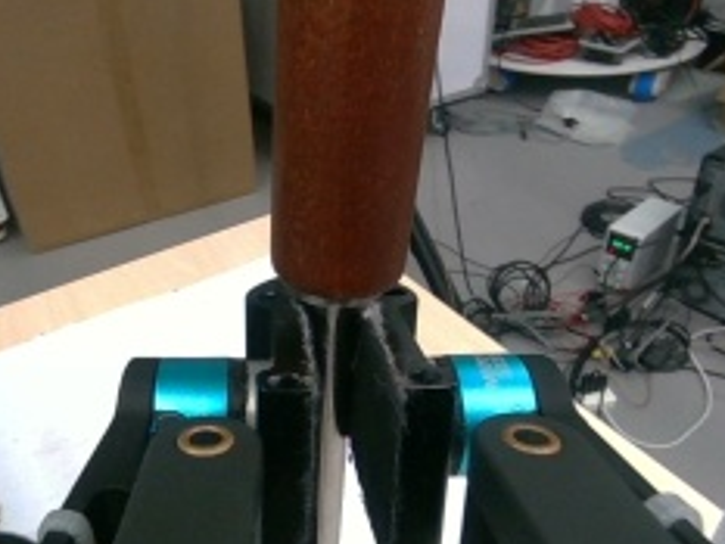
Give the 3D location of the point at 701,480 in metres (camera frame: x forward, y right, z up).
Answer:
(1.272, 0.587, -0.369)

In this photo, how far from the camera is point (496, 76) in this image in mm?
2782

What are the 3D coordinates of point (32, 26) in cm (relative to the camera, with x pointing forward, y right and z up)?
(158.4, -81.0, 60.8)

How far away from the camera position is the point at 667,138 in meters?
2.474

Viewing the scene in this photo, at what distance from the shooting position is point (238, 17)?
187.7cm

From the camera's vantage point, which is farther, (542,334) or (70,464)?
(542,334)

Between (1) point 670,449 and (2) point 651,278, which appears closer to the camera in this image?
(1) point 670,449

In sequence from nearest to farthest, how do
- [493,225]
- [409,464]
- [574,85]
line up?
[409,464] < [493,225] < [574,85]

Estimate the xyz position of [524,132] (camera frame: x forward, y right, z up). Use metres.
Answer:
(2.550, 0.559, 0.494)

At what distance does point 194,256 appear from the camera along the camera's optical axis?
2.268 feet

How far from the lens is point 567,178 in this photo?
2.243m

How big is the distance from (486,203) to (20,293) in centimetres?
137.0

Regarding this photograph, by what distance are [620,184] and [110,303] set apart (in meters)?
1.900

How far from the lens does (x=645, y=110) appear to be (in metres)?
2.682

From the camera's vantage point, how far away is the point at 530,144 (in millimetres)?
2464

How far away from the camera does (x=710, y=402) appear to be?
1.426 metres

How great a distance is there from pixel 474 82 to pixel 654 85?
0.677 meters

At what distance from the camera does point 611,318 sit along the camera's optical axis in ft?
5.264

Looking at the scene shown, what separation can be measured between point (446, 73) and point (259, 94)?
66.6cm

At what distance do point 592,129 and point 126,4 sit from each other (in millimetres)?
1628

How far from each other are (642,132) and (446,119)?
0.656 meters

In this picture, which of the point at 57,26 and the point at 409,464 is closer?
the point at 409,464

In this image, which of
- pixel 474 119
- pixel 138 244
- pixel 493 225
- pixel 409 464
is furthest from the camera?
pixel 474 119
